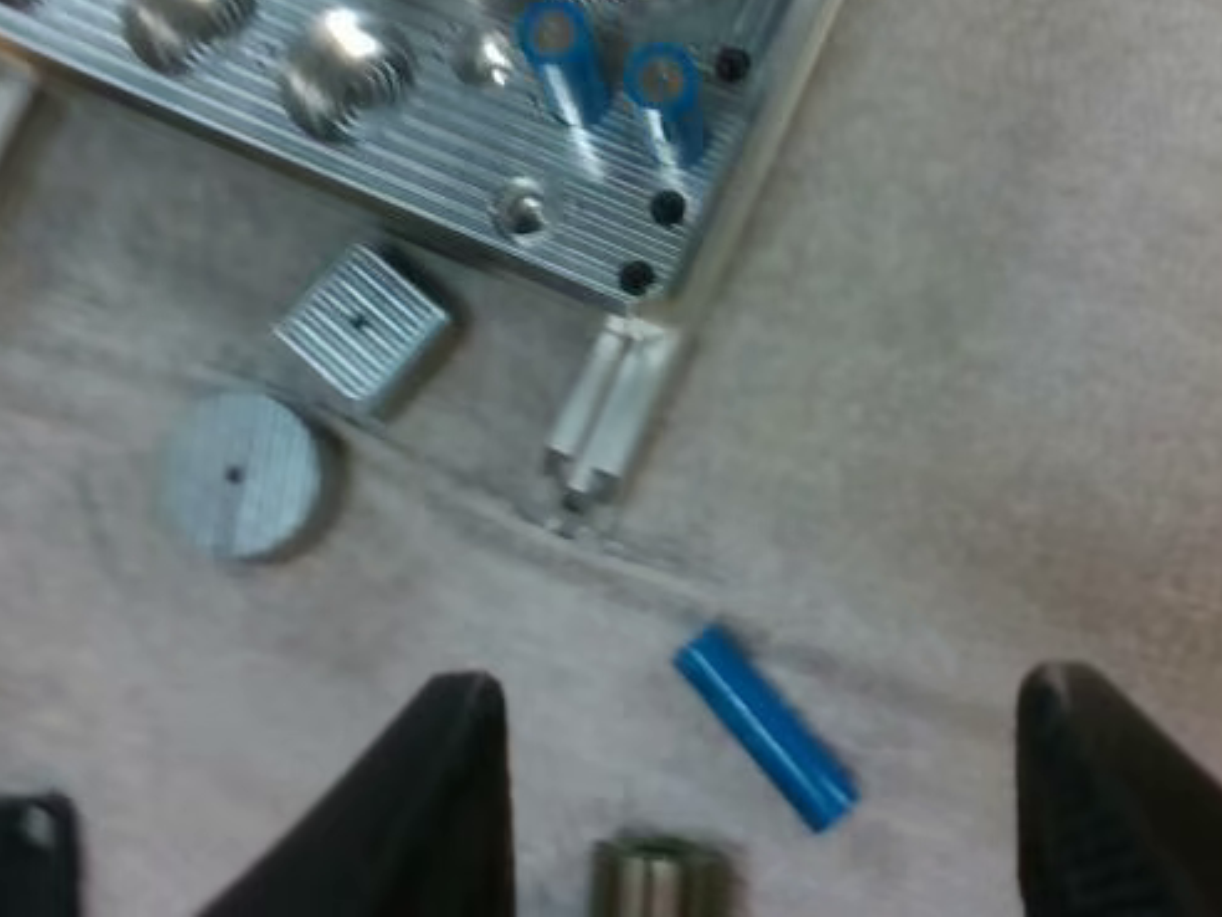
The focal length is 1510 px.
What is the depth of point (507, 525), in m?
0.470
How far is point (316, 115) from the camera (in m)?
0.441
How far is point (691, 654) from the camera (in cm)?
44.5
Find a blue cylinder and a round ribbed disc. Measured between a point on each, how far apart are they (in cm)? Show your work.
Blue cylinder: pixel (815, 781), depth ≈ 43.5 cm
Round ribbed disc: pixel (247, 470), depth ≈ 45.1 cm
Gap in the image plane ≈ 18.9 cm
Depth gap = 45.1 - 43.5 = 1.6 cm
Distance = √(gap in the image plane² + depth gap²) = √(18.9² + 1.6²) = 19.0 cm
